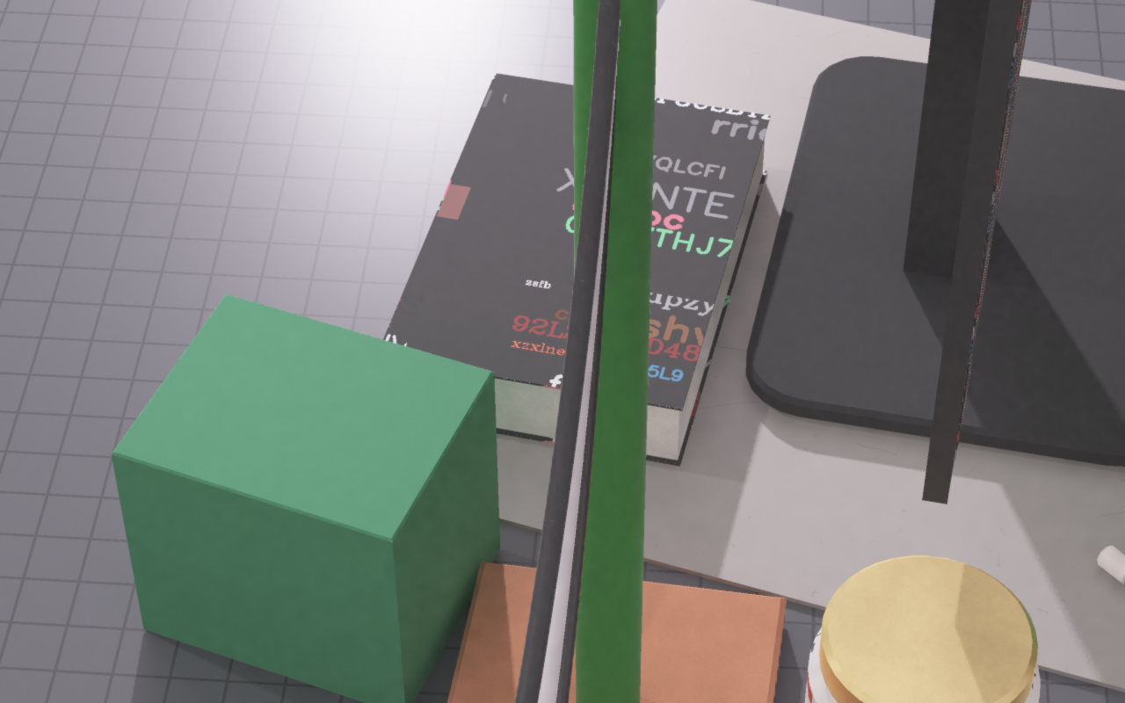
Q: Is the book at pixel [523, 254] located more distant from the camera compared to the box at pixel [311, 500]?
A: Yes.
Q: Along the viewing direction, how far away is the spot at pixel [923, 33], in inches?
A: The camera is 47.8 inches from the spot at pixel [923, 33].
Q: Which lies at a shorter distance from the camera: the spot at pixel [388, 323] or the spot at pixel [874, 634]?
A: That would be the spot at pixel [874, 634].
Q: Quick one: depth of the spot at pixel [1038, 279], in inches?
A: Depth: 42.5 inches.
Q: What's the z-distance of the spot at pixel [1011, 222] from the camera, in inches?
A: The camera is 43.5 inches from the spot at pixel [1011, 222].
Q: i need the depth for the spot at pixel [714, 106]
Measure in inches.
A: That's 44.3 inches.
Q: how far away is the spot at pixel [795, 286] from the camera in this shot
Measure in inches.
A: Its depth is about 42.5 inches.
